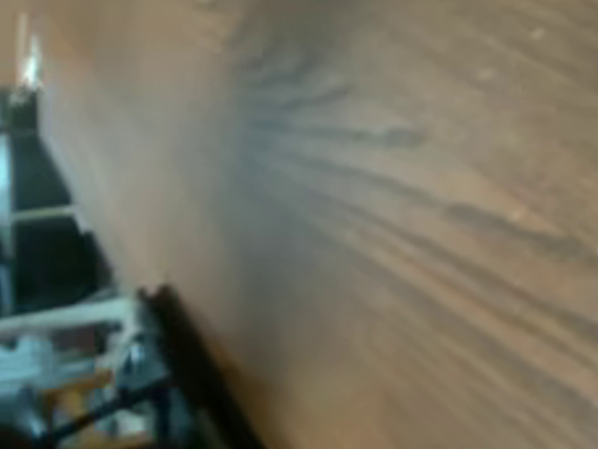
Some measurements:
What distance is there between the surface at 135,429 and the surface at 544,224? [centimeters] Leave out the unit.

33.1

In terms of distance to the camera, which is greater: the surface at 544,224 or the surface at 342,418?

surface at 342,418

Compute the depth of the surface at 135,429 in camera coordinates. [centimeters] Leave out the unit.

49.4

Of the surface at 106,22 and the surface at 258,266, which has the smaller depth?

surface at 258,266

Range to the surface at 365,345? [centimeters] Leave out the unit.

32.5

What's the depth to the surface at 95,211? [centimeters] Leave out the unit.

67.3

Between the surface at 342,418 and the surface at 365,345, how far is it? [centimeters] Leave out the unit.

4.1

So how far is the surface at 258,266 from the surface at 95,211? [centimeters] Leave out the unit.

30.2

